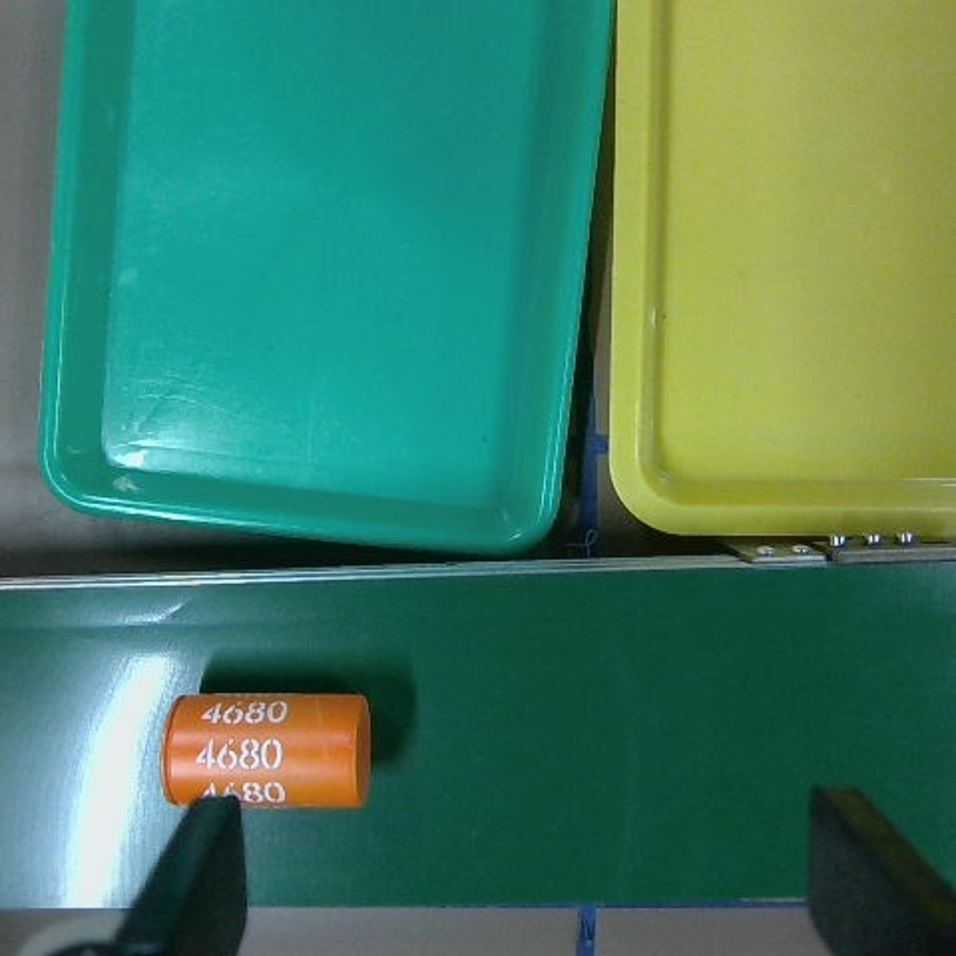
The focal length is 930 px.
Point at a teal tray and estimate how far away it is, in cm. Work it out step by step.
Location: (319, 218)
Endpoints: (51, 241), (582, 279)
Size in pixels = √((582 - 51)² + (279 - 241)²) = 532 px
Physical size ≈ 25.1 cm
Depth = focal length · physical size / size in pixels = 930 · 25.1 / 532 = 43.9 cm
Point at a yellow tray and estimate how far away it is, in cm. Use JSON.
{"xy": [847, 357], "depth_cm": 45.1}
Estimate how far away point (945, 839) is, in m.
0.40
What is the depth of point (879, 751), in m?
0.40
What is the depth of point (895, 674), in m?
0.40
